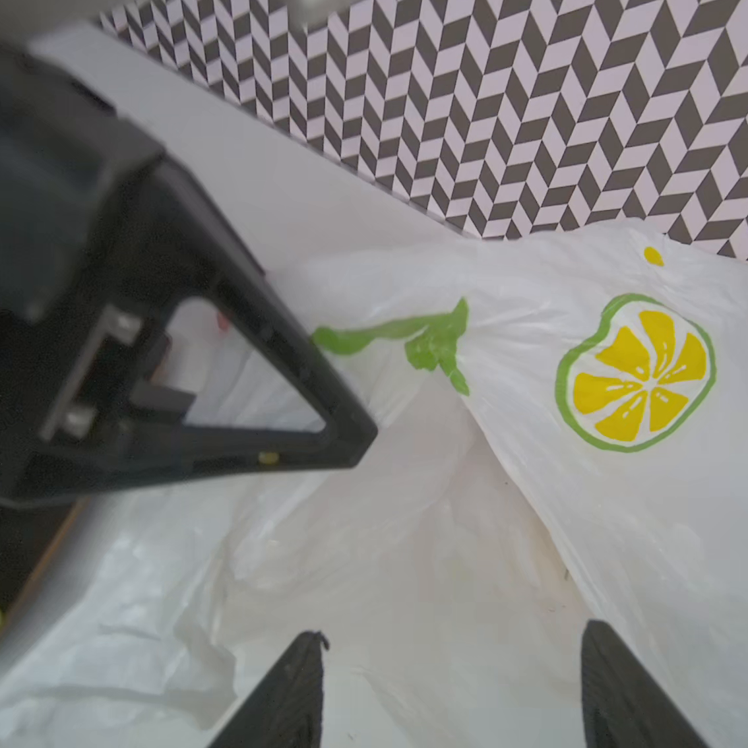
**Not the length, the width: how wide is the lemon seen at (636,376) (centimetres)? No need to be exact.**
7cm

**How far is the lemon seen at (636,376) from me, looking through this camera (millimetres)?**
186mm

